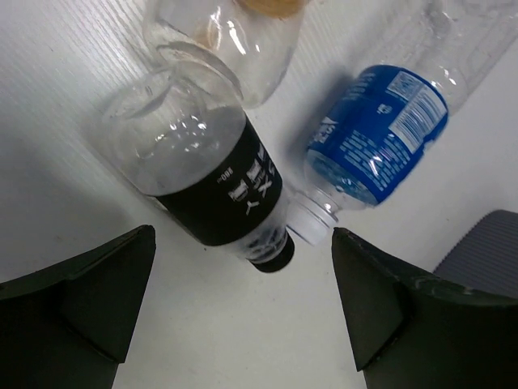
The barcode at (419, 117) is located 121 mm from the end effector's fingertips.
The white cap at (310, 220) is located 60 mm from the end effector's fingertips.
